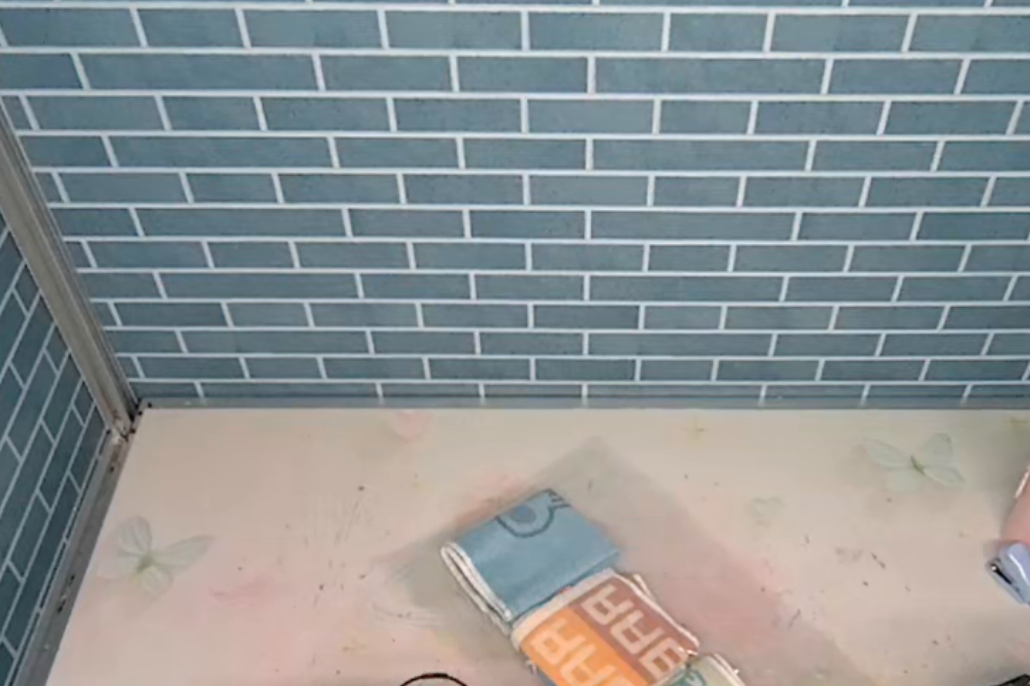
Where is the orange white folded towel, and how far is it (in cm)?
(600, 652), 97.6 cm
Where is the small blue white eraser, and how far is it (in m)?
(1015, 567), 1.052 m
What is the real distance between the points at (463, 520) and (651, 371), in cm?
29.8
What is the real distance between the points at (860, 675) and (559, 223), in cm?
54.4
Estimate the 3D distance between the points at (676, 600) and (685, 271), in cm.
35.5
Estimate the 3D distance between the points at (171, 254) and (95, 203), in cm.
8.5
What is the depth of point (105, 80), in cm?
95.8
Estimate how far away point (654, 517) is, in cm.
113.5
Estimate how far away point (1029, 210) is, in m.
1.073
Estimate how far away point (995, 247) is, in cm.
110.4
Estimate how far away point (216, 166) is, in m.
1.031
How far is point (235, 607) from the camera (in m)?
1.058
